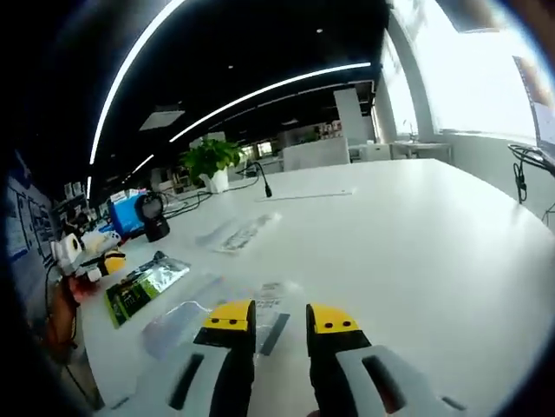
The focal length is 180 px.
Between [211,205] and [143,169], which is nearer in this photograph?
[211,205]

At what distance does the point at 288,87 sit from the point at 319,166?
3.837 metres

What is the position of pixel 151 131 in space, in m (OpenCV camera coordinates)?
(-3.531, -2.123, 3.383)

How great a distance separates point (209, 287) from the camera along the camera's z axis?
0.649 ft

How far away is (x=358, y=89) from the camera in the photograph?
3.971m

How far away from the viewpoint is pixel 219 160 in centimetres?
88.3

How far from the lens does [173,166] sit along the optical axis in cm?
486.3

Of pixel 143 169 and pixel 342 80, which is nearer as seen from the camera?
pixel 342 80

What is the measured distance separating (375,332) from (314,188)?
47.2 cm

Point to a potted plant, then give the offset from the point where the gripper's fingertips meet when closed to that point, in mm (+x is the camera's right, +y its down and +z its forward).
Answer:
[211, 160], offset (-416, -337, 744)

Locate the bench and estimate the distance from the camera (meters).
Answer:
(416, 235), 0.199 meters

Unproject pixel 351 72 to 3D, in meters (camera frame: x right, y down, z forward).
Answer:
(1.484, -3.334, 3.187)

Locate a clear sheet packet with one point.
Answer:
[260, 306]

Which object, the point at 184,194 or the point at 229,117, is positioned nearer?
the point at 184,194

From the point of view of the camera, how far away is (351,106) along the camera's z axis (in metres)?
4.339

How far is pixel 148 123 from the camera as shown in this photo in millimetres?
2885

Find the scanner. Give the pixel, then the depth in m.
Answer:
[155, 218], 0.416 m

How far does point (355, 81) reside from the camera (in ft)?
11.660

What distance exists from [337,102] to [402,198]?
519.3 centimetres

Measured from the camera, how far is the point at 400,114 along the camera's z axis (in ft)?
8.165

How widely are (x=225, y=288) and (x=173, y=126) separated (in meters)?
5.260

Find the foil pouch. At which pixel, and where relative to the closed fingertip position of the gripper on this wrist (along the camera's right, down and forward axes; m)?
[144,285], offset (-0.226, 0.050, 0.068)
